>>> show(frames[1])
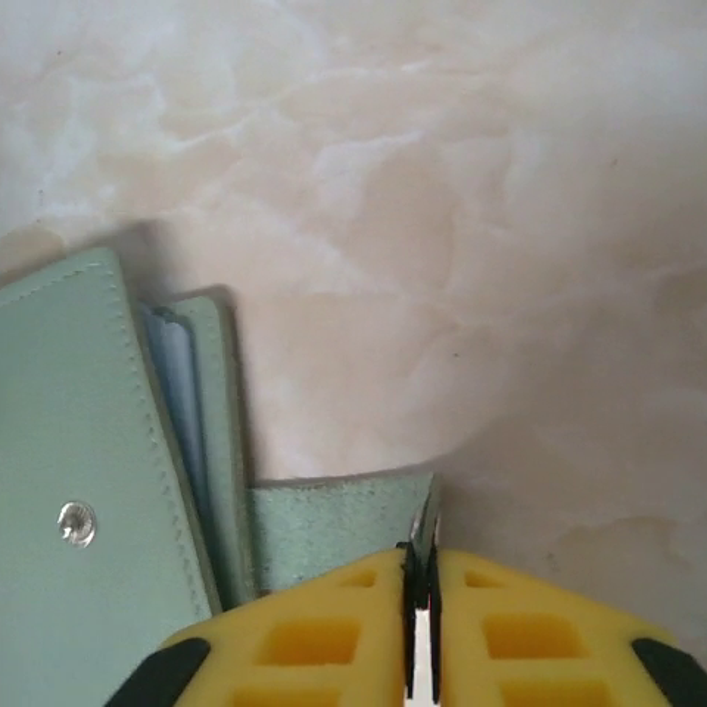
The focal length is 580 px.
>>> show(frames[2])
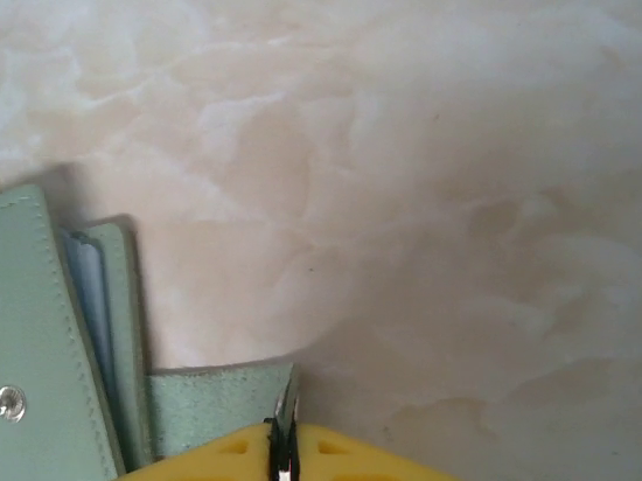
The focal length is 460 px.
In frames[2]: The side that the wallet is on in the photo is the left.
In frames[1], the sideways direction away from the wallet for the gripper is right.
